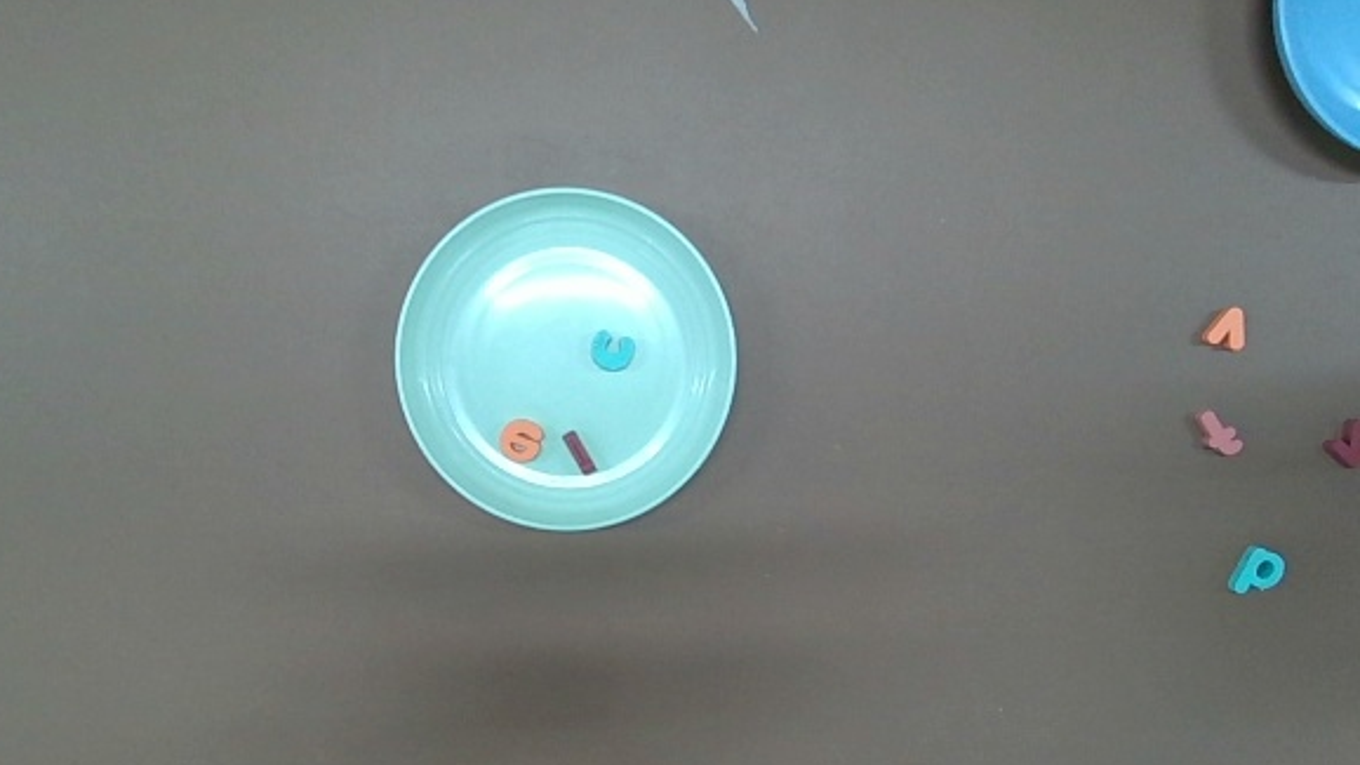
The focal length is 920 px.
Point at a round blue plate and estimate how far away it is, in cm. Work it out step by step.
Location: (530, 295)
Edges: (396, 358), (735, 358)
Apparent span = 735 − 396 = 339 px
Physical span ≈ 19.6 cm
Distance = focal length × physical span / apparent span = 920 × 19.6 / 339 = 53.2 cm
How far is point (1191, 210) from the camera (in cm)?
54.1
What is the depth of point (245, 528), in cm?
56.6
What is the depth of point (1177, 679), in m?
0.584
